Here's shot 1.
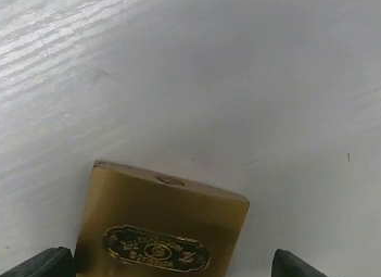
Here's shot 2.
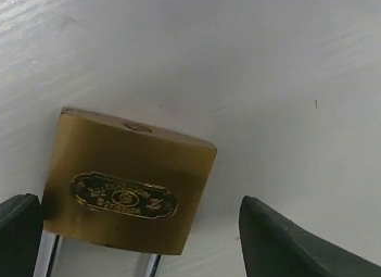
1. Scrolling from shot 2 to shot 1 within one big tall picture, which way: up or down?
up
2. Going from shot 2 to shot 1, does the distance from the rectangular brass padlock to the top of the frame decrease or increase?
increase
